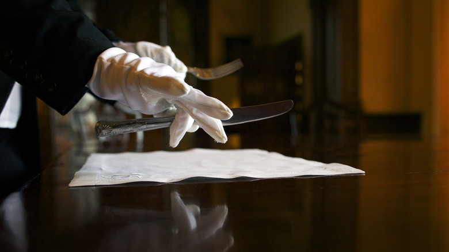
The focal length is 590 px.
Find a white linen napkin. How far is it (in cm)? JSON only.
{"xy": [197, 167], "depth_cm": 69.9}
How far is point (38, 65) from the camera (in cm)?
57.3
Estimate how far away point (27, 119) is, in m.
0.75
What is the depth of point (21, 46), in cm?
57.2
